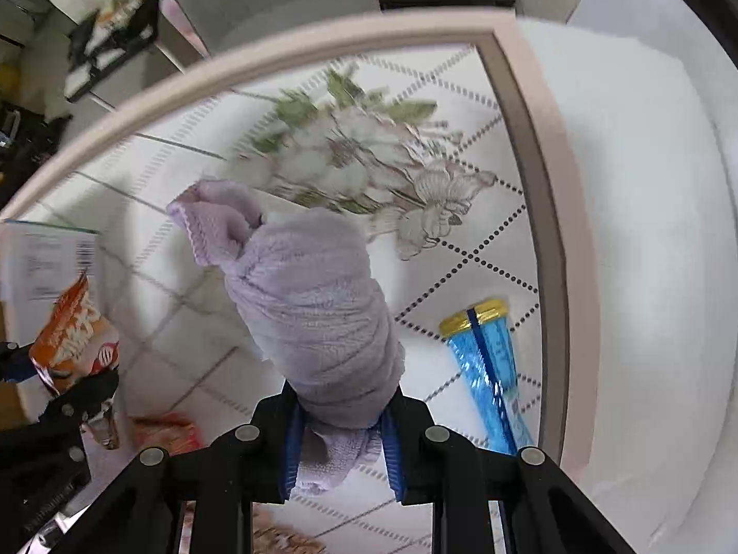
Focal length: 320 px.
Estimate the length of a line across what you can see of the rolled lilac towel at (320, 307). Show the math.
True span ~ 3.9 cm
Opposite edges: (253, 340), (376, 281)
Span in pixels = sqrt((376 - 253)**2 + (340 - 281)**2) = 136 px
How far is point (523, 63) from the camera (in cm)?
16.8
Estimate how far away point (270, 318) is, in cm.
8.3
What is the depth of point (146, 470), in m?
0.06
